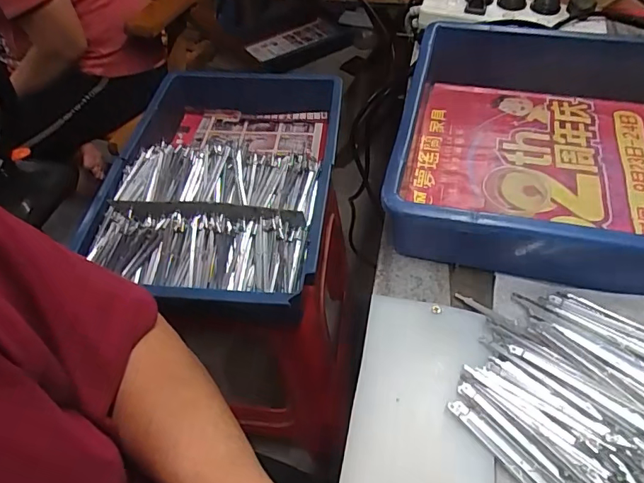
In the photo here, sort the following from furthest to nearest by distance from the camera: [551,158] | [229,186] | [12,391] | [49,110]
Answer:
[49,110] → [229,186] → [551,158] → [12,391]

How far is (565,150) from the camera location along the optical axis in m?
0.478

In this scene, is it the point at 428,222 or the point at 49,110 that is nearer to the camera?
the point at 428,222

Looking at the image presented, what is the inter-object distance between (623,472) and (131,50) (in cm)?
97.0

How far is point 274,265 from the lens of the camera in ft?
1.770

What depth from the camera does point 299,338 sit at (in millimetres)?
656

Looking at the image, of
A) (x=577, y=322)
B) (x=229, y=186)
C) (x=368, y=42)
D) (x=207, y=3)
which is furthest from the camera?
(x=368, y=42)

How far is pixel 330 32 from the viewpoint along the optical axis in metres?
1.740

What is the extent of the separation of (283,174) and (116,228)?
20.7 cm

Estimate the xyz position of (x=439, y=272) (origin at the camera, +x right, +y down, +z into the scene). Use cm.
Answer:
(10.0, 2.6, 40.6)

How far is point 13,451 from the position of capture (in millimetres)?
201

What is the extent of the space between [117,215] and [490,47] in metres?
0.457

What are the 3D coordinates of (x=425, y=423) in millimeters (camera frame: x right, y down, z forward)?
(68, 119, 317)

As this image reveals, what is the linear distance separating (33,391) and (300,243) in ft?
1.171

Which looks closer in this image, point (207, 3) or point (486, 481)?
point (486, 481)

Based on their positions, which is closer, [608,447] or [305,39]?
[608,447]

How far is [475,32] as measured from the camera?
0.508 meters

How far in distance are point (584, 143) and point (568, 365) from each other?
0.852 ft

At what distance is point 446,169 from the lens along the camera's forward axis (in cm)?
47.2

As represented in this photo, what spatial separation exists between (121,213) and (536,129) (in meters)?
0.469

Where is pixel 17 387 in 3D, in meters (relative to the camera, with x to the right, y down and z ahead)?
(-0.131, 0.063, 0.207)

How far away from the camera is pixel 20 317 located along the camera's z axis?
0.215 metres

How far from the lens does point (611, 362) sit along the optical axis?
32.1 centimetres
